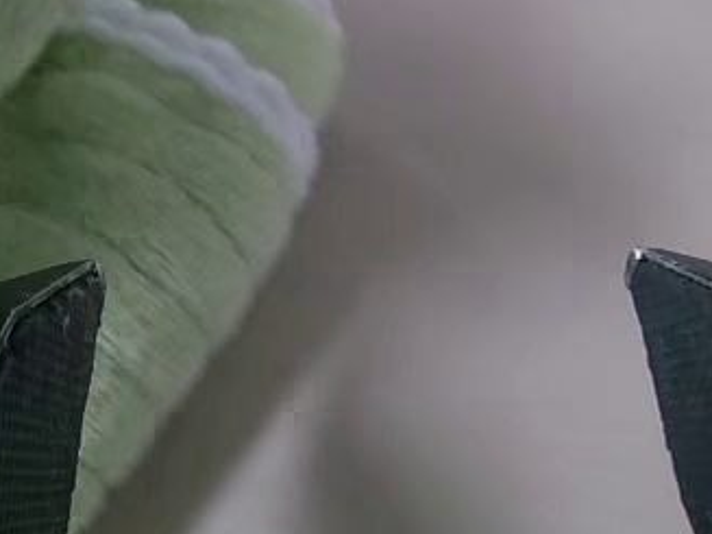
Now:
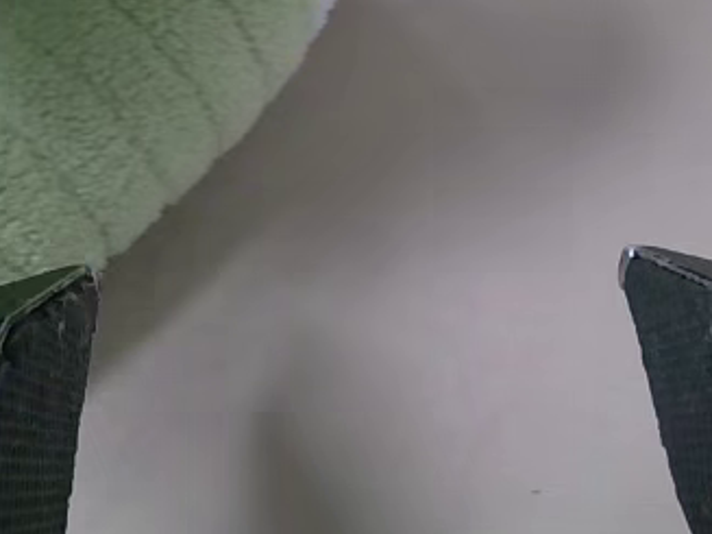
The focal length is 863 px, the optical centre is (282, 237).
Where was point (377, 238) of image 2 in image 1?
[400, 404]
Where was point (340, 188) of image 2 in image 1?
[353, 354]
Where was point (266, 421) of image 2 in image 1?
out of view
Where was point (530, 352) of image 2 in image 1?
[584, 508]
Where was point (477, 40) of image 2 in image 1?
[473, 167]
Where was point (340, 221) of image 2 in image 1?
[358, 390]
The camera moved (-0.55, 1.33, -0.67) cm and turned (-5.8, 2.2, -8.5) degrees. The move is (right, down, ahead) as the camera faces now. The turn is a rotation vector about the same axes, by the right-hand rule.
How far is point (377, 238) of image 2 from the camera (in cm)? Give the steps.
Match in image 1: (400, 404)
Lens distortion: small
Corrected for the turn = (400, 404) rotated by (5.8, -2.2, 8.5) degrees = (346, 327)
Disparity in y = 327 - 238 = 89 px
Pixels from centre = 327 - 237 = 90 px
Depth = (focal length * move down - pixels from centre * move ahead) / disparity = (863 * 1.33 - 90 * (-0.67)) / 89 = (1147.79 - (-60.3)) / 89 = 1208.09 / 89 = 13.6 cm
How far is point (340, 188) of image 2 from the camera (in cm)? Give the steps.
Match in image 1: (353, 354)
Lens distortion: small
Corrected for the turn = (353, 354) rotated by (5.8, -2.2, 8.5) degrees = (308, 273)
Disparity in y = 273 - 188 = 85 px
Pixels from centre = 273 - 237 = 36 px
Depth = (focal length * move down - pixels from centre * move ahead) / disparity = (863 * 1.33 - 36 * (-0.67)) / 85 = (1147.79 - (-24.12)) / 85 = 1171.91 / 85 = 13.8 cm
